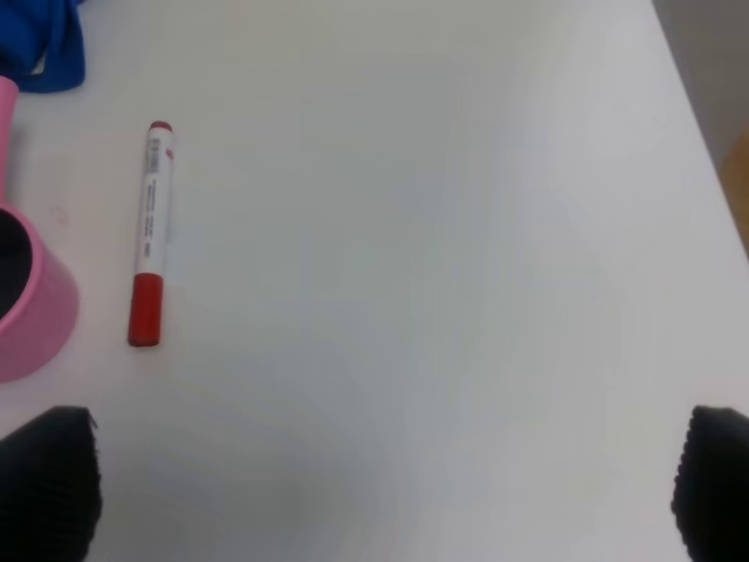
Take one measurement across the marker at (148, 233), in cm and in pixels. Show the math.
Real span ≈ 1.6 cm
Edge pixels: (137, 233), (167, 235)
Span in pixels = √((167 − 137)² + (235 − 233)²) = 30 px
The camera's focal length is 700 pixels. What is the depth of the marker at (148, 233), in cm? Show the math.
Depth = focal length × real span ÷ span in pixels = 700 × 1.6 ÷ 30 = 37.3 cm
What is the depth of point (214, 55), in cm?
47.3
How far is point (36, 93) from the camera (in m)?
0.462
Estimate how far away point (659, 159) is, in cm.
42.0
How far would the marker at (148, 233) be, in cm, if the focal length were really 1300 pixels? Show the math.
Depth = focal length × real span ÷ span in pixels = 1300 × 1.6 ÷ 30 = 69.3 cm
